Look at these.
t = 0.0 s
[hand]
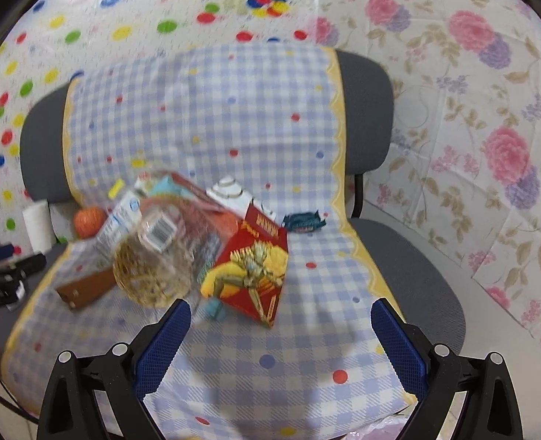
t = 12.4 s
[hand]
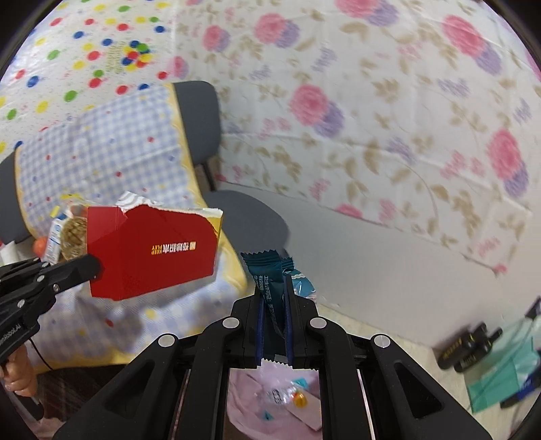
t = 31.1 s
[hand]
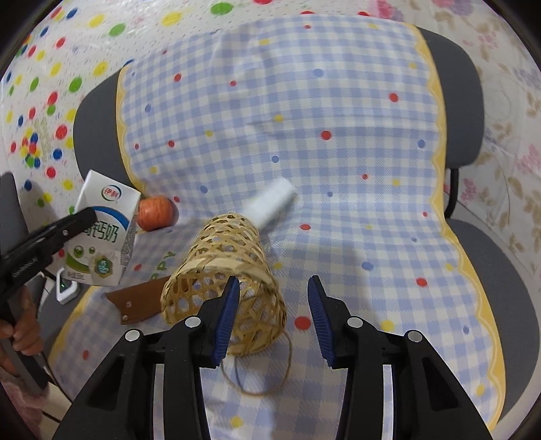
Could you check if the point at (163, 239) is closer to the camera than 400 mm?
Yes
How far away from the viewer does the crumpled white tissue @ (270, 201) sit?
318 mm
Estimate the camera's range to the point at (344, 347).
67 mm
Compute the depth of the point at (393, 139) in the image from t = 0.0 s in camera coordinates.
483 mm
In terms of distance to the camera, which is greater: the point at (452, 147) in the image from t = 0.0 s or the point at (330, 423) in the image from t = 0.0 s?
The point at (452, 147) in the image from t = 0.0 s
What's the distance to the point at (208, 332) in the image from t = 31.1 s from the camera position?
73 mm
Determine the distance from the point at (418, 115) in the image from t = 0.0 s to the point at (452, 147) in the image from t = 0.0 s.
114 mm
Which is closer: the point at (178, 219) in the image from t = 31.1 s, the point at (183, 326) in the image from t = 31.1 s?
The point at (183, 326) in the image from t = 31.1 s
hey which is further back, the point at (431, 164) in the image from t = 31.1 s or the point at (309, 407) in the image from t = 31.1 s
The point at (431, 164) in the image from t = 31.1 s
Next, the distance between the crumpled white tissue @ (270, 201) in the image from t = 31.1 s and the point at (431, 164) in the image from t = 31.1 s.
281 mm
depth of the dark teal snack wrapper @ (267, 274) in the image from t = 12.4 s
126 mm
